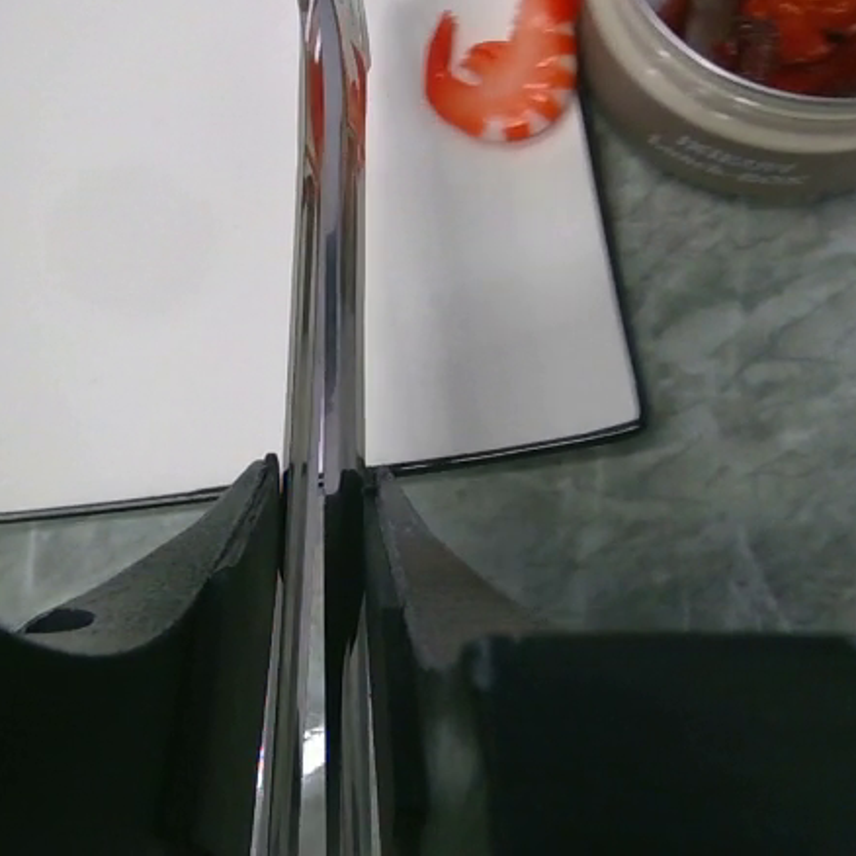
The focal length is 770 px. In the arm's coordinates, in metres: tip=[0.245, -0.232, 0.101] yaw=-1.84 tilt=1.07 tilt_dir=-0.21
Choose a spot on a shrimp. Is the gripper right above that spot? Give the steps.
Shrimp: pixel (507, 88)
Spot straight below the gripper: (324, 482)
Error right in the image ≈ 0.043 m
Error up in the image ≈ 0.121 m
Image right, in the arm's axes = (cos(yaw), sin(yaw)) = (cos(-1.84), sin(-1.84)) = (-0.266, -0.964)
Image up, in the arm's axes = (-sin(yaw), cos(yaw)) = (0.964, -0.266)
Move = error right × image right + error up × image up = 0.043 × (-0.266, -0.964) + 0.121 × (0.964, -0.266) = (0.105, -0.074) m
Target = tip + move = (0.245, -0.232) + (0.105, -0.074) = (0.350, -0.306) m
Length of the move = √(0.105² + (-0.074)²) = 0.128 m
Lined up (within 0.02 m)? 0.128 ≥ 0.02, so no
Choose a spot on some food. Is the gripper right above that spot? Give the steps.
Food: pixel (808, 24)
Spot straight below the gripper: (324, 482)
Error right in the image ≈ 0.119 m
Error up in the image ≈ 0.122 m
Image right, in the arm's axes = (cos(yaw), sin(yaw)) = (cos(-1.84), sin(-1.84)) = (-0.266, -0.964)
Image up, in the arm's axes = (-sin(yaw), cos(yaw)) = (0.964, -0.266)
Move = error right × image right + error up × image up = 0.119 × (-0.266, -0.964) + 0.122 × (0.964, -0.266) = (0.086, -0.147) m
Target = tip + move = (0.245, -0.232) + (0.086, -0.147) = (0.331, -0.379) m
Length of the move = √(0.086² + (-0.147)²) = 0.170 m
Lined up (within 0.02 m)? 0.170 ≥ 0.02, so no
